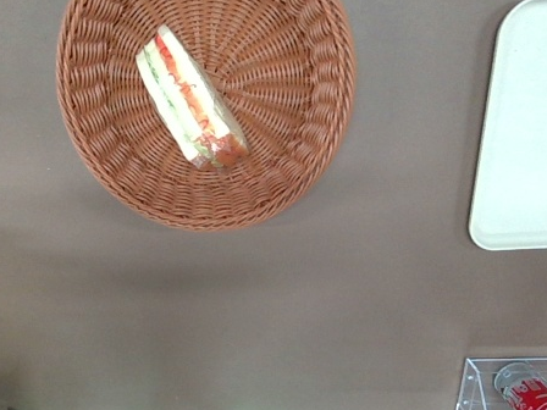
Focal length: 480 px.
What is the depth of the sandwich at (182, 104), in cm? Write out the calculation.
Actual span ≈ 5.4 cm
Edge pixels: (161, 119), (211, 86)
Span in pixels = √((211 − 161)² + (119 − 86)²) = 60 px
Depth = focal length × actual span ÷ span in pixels = 480 × 5.4 ÷ 60 = 43.2 cm
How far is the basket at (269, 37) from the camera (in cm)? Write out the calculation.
Actual span ≈ 29.0 cm
Edge pixels: (60, 103), (352, 103)
Span in pixels = 352 − 60 = 292 px
Depth = focal length × actual span ÷ span in pixels = 480 × 29.0 ÷ 292 = 47.7 cm
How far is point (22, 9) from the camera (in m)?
0.49
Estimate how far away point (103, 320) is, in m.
0.64
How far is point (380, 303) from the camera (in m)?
0.61
